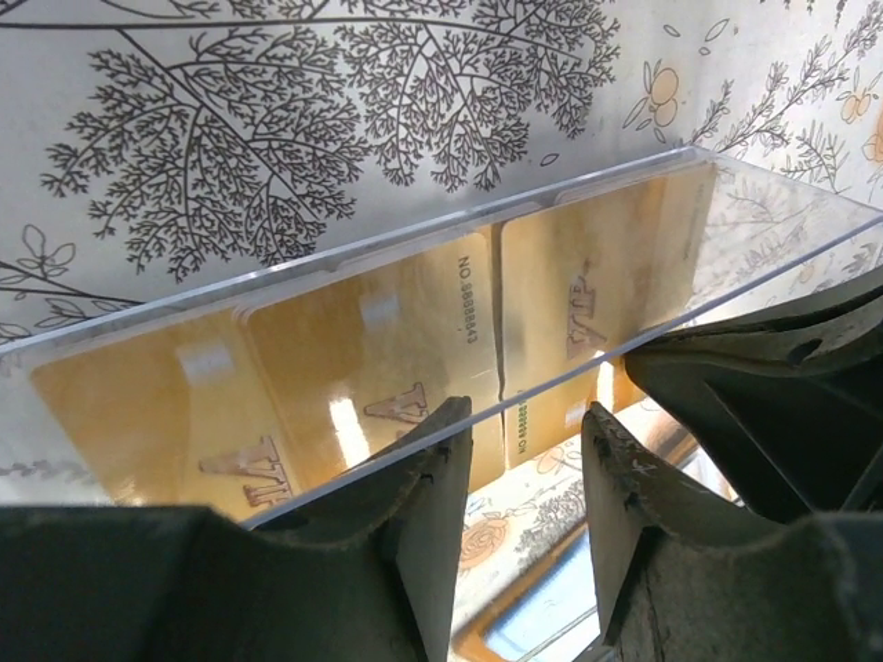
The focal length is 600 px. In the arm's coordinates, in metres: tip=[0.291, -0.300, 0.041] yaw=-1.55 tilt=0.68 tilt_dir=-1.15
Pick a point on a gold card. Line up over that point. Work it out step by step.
Gold card: at (371, 345)
Going straight down, the gripper lands at: (495, 385)
Gap right in the image: about -0.029 m
Gap up in the image: about 0.022 m
Image right, in the arm's axes = (cos(yaw), sin(yaw)) = (cos(-1.55), sin(-1.55)) = (0.021, -1.000)
Image up, in the arm's axes = (-sin(yaw), cos(yaw)) = (1.000, 0.021)
Move = gap right * image right + gap up * image up = -0.029 * (0.021, -1.000) + 0.022 * (1.000, 0.021) = (0.021, 0.029) m
Target = tip + move = (0.291, -0.300) + (0.021, 0.029) = (0.312, -0.271) m
Length of the move = sqrt(0.021^2 + 0.029^2) = 0.036 m
Lined up to begin with (within 0.02 m)? 0.036 >= 0.02, so no
